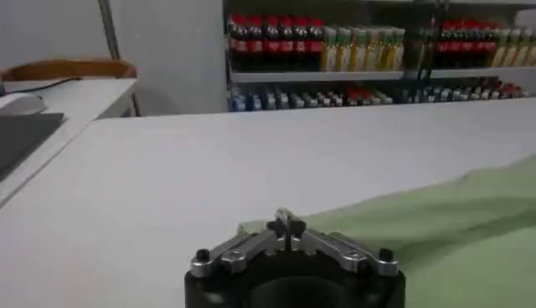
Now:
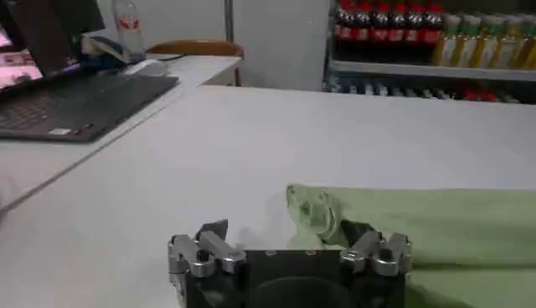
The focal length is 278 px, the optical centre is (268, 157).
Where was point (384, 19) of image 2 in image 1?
[275, 32]
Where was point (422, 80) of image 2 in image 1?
[314, 84]
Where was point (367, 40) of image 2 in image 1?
[262, 52]
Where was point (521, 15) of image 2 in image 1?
[376, 27]
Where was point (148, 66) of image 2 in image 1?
[15, 102]
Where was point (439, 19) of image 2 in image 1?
[320, 31]
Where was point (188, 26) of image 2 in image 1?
[57, 42]
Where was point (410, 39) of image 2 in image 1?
[300, 49]
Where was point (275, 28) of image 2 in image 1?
[166, 42]
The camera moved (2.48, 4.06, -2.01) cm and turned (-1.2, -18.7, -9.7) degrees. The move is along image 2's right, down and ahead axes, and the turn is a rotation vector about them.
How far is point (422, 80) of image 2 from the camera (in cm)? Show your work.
In image 1: (314, 84)
Lens distortion: small
Without the rotation = (314, 84) rotated by (1.2, 18.7, 9.7) degrees = (431, 86)
Shift in x = 431 − 422 = 9 px, too small to triangulate
Depth by eye ≈ 143.6 cm
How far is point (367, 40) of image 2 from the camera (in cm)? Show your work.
In image 1: (262, 52)
Lens distortion: small
Without the rotation = (262, 52) rotated by (1.2, 18.7, 9.7) degrees = (375, 47)
Shift in x = 375 − 367 = 8 px, too small to triangulate
Depth by eye ≈ 120.9 cm
